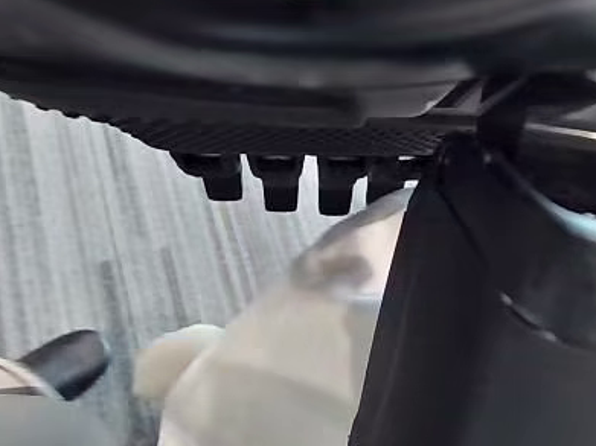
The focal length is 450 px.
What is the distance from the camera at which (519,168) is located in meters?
0.054

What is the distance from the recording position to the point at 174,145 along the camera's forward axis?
0.083 metres

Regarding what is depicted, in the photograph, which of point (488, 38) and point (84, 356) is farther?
point (84, 356)

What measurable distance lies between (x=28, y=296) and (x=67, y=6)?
567 millimetres

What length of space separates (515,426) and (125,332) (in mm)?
552

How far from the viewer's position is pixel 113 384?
52.5 centimetres

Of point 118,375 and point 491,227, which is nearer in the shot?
point 491,227

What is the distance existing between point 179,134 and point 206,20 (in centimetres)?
3.3

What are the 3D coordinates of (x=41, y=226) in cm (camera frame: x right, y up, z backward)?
(-30.2, -0.4, -55.2)

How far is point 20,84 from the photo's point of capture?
0.193 feet

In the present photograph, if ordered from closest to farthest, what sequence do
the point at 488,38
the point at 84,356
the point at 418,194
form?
the point at 488,38 < the point at 418,194 < the point at 84,356

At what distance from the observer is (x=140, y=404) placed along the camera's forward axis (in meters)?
0.524

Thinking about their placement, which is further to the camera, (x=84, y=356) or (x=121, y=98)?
(x=84, y=356)

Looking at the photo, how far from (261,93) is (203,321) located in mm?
535

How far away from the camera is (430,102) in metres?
0.060

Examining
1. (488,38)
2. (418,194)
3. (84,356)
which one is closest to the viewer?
(488,38)

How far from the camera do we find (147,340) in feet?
1.786

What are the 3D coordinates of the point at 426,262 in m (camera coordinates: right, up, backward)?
(0.018, -0.006, -0.062)

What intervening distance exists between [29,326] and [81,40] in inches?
22.14

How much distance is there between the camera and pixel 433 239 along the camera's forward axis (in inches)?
2.40

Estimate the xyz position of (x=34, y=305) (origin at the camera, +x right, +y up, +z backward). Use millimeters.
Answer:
(-299, -94, -528)

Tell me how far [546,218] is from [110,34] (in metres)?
0.052

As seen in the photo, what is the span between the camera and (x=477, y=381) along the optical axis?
51mm
